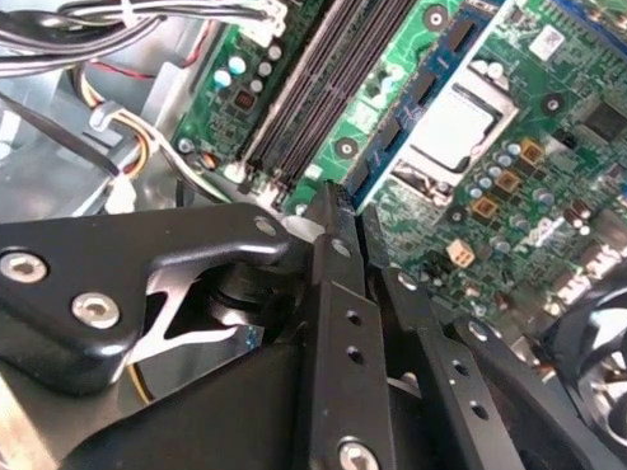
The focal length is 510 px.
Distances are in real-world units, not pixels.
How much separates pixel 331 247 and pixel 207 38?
16.9 cm

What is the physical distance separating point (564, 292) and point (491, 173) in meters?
0.098

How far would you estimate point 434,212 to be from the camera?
0.285 meters

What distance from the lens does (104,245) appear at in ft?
0.283

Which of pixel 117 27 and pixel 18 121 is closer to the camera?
pixel 117 27

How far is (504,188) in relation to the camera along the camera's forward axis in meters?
0.270

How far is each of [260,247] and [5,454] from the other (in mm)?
59

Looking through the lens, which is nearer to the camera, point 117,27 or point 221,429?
point 221,429

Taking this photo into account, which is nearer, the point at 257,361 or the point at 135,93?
the point at 257,361

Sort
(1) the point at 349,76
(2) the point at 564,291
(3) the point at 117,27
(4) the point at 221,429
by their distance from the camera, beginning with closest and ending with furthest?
(4) the point at 221,429 < (3) the point at 117,27 < (1) the point at 349,76 < (2) the point at 564,291

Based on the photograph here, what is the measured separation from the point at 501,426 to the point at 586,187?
0.766ft

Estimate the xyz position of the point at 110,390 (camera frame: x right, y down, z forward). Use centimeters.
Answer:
(-3.1, 2.4, 7.5)

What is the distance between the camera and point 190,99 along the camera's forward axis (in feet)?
0.864

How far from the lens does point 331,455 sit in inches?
2.52

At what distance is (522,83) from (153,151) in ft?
0.611

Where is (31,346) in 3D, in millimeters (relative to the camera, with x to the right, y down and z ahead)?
(-39, 15, 68)

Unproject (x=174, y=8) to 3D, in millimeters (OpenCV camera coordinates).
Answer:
(-51, -84, 187)

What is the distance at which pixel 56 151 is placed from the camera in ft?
0.680

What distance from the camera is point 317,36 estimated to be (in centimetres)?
23.1

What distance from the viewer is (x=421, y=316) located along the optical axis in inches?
4.51

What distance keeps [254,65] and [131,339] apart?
0.196 meters

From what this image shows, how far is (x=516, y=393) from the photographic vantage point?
0.106 meters

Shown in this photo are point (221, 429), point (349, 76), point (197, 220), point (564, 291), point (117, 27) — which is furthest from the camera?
point (564, 291)
